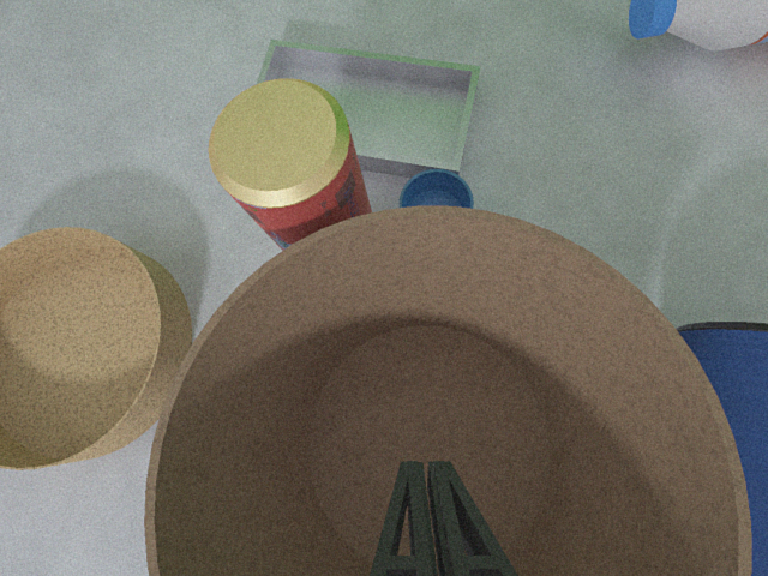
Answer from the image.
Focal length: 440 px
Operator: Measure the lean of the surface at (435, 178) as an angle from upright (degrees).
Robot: ~7 deg
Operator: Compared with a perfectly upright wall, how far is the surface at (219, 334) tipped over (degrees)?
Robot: ~5 deg
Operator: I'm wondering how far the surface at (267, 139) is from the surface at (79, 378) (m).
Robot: ~0.223 meters
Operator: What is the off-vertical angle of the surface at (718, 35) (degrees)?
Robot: ~6 deg
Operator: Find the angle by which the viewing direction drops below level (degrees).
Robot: ~75 deg
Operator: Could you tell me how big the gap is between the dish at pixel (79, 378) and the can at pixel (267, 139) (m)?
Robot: ~0.079 meters
